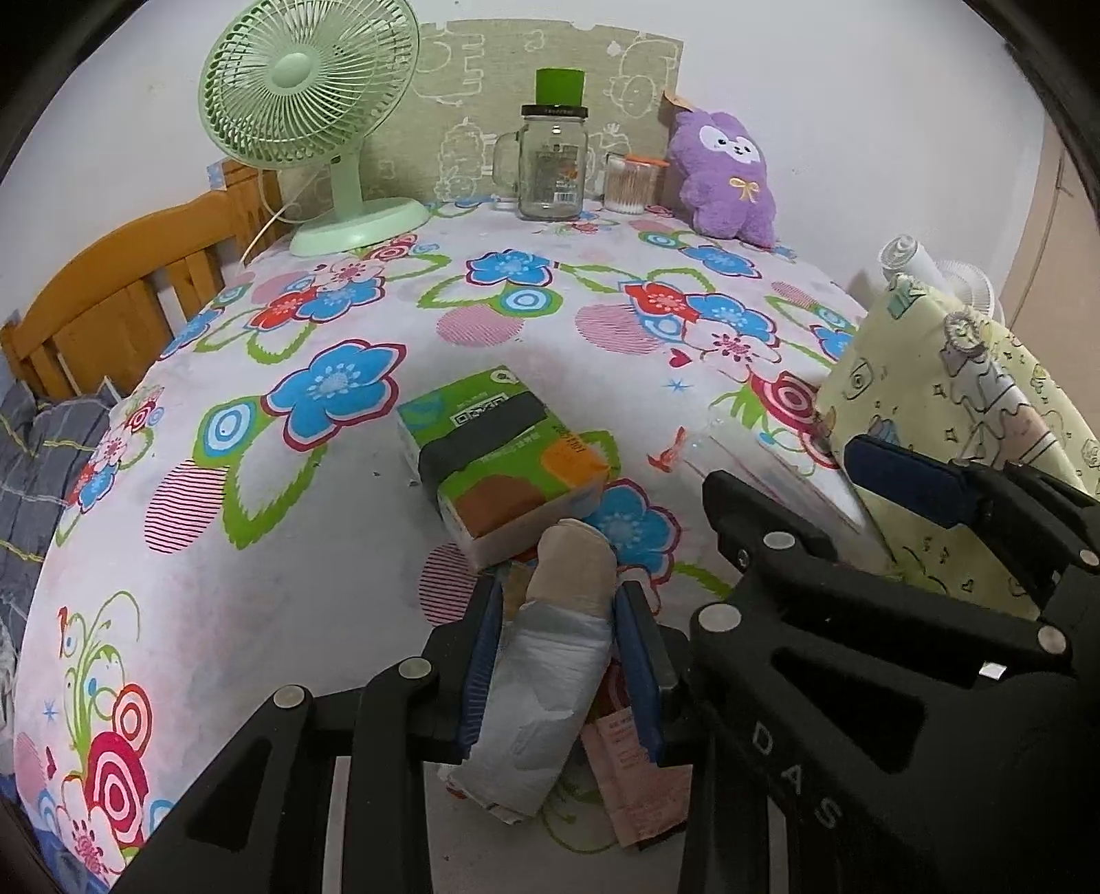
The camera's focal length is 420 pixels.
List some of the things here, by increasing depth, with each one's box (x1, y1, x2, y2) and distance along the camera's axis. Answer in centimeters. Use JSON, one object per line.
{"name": "pink paper packet", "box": [581, 708, 691, 847], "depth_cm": 8.9}
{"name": "green tissue pack", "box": [397, 366, 608, 571], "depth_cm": 13.8}
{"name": "glass mason jar", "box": [493, 105, 588, 221], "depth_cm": 35.1}
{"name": "purple plush toy", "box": [669, 110, 776, 250], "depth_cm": 38.8}
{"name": "cotton swab container", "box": [603, 153, 668, 214], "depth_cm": 42.2}

